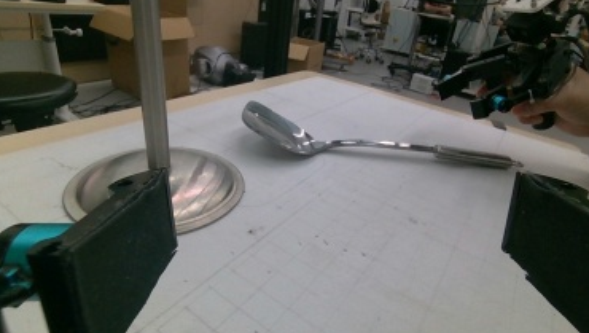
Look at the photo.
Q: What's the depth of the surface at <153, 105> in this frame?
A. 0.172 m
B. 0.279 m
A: B. 0.279 m
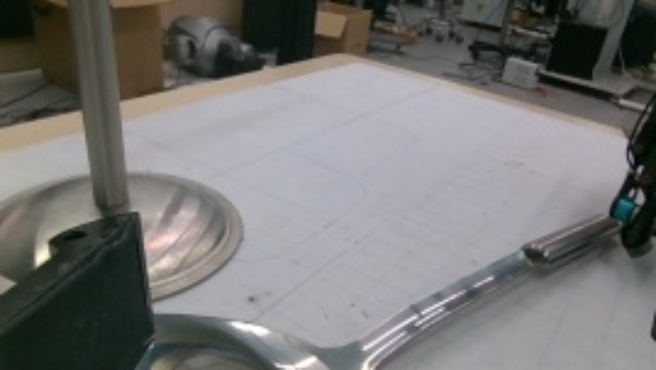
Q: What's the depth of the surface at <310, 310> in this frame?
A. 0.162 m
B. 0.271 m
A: B. 0.271 m
